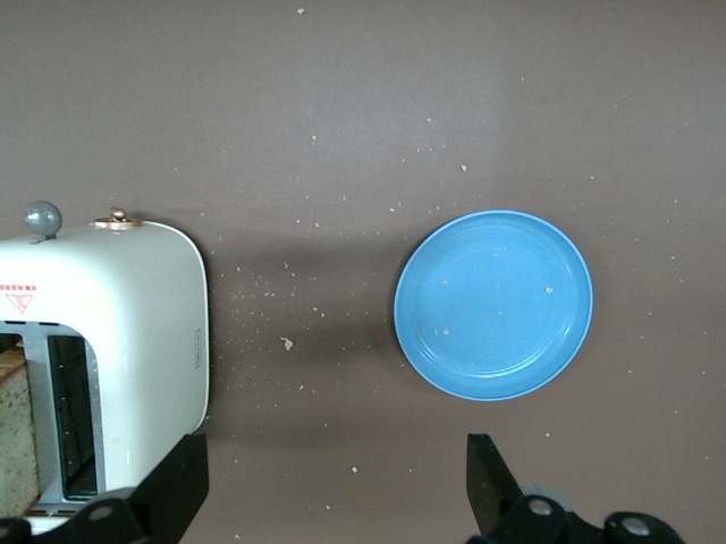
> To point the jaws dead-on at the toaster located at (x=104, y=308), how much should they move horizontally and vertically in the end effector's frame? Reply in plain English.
Needs 16.4 centimeters to the left and 3.0 centimeters up to point at the toaster.
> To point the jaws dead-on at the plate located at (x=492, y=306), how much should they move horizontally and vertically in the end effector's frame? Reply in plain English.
Needs 14.0 centimeters to the right and 0.6 centimeters up to point at the plate.
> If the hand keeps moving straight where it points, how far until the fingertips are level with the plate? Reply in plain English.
I'd say 29.3 centimeters.
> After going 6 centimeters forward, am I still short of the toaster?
yes
